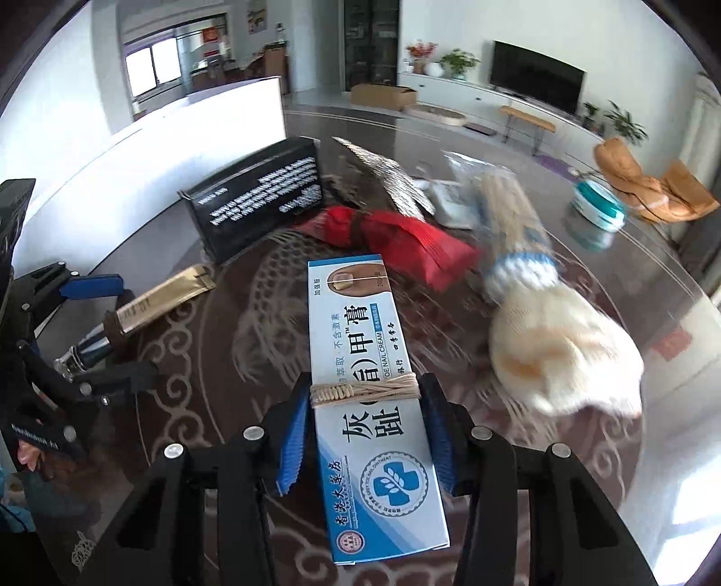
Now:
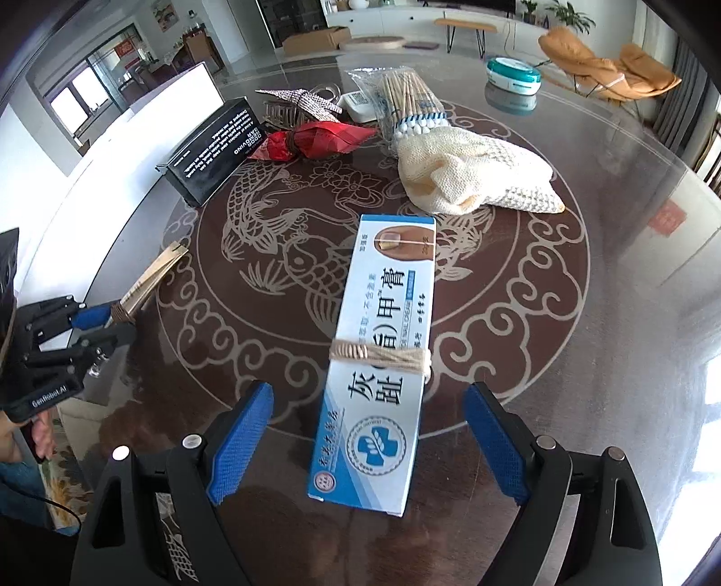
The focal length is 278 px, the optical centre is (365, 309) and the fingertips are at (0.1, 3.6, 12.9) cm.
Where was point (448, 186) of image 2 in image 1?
[557, 387]
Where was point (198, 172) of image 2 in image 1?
[228, 222]
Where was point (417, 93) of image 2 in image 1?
[526, 216]
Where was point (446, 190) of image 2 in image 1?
[552, 390]
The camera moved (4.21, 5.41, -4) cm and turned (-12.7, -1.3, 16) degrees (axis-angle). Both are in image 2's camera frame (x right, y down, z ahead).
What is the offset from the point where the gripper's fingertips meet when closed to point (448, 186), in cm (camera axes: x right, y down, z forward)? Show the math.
Match in image 1: (557, 387)
Lens distortion: too large to triangulate
Depth ≈ 12.9 cm
Right of the camera ≈ 4.3 cm
Down from the camera ≈ -6.4 cm
Offset = (right, down, depth) - fingertips = (4.3, -6.4, 12.9) - (0.1, 3.6, 12.9) = (4.2, -10.0, 0.0) cm
Between the fingers? no
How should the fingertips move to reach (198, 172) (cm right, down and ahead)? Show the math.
Match in image 1: (228, 222)
Lens distortion: too large to triangulate
Depth ≈ 18.7 cm
Right of the camera ≈ -14.4 cm
Down from the camera ≈ -11.8 cm
Offset = (right, down, depth) - fingertips = (-14.4, -11.8, 18.7) - (0.1, 3.6, 12.9) = (-14.5, -15.4, 5.8) cm
Between the fingers? no
